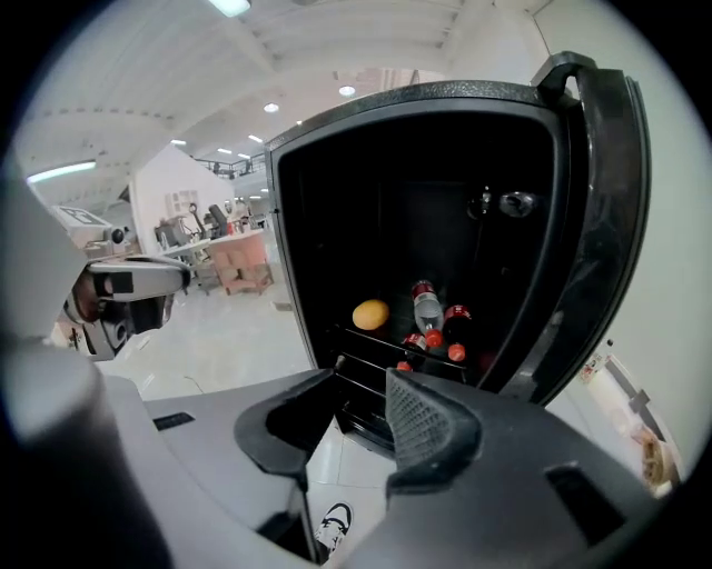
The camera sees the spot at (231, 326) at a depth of 1.57 m.
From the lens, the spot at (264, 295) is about 2.11 m away.
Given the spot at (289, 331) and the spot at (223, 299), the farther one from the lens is the spot at (223, 299).
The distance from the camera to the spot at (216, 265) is 1.90 m.
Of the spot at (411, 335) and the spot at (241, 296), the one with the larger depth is the spot at (241, 296).
